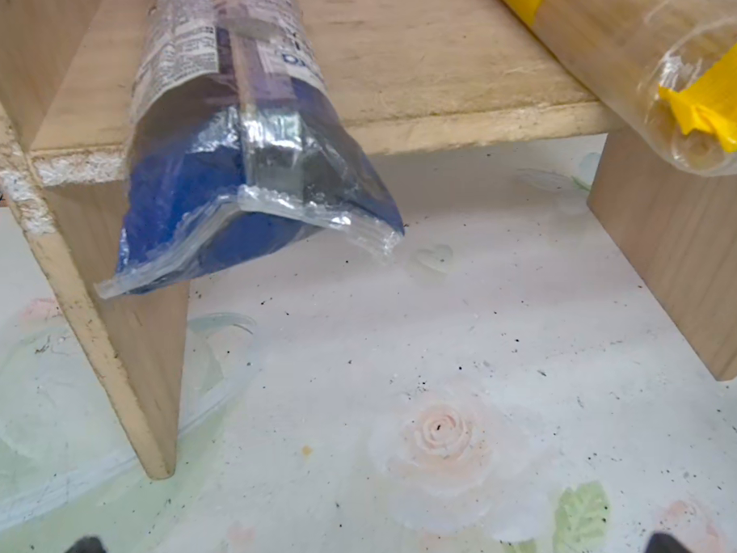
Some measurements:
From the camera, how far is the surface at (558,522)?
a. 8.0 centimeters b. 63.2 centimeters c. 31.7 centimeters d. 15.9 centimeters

c. 31.7 centimeters

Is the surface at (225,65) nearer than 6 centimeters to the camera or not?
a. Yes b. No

b. No

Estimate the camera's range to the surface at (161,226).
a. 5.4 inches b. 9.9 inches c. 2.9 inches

a. 5.4 inches

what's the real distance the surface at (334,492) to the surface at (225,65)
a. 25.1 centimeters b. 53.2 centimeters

a. 25.1 centimeters

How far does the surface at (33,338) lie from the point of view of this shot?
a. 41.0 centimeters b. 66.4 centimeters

a. 41.0 centimeters

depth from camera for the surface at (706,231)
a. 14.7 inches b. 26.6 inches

a. 14.7 inches

